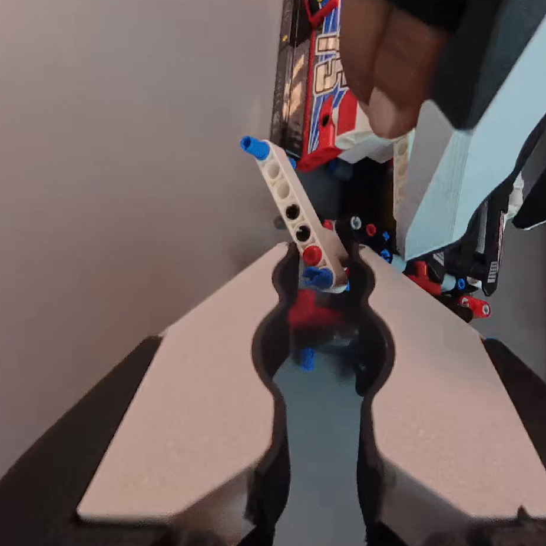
ok so the point at column 75, row 95 and the point at column 384, row 121, which one is further away from the camera in this shot
(A) the point at column 384, row 121
(B) the point at column 75, row 95
Answer: (B) the point at column 75, row 95
Less than 19 centimeters between the lens and the point at column 447, row 348?
(A) No
(B) Yes
Answer: (B) Yes
Estimate the distance that separates the point at column 73, row 124 and the point at column 328, row 6.
(A) 11 centimeters
(B) 6 centimeters
Answer: (A) 11 centimeters
I'm trying to figure out if the point at column 505, row 413 or the point at column 73, row 124 is closer to the camera. Which?
(A) the point at column 73, row 124
(B) the point at column 505, row 413
Answer: (B) the point at column 505, row 413
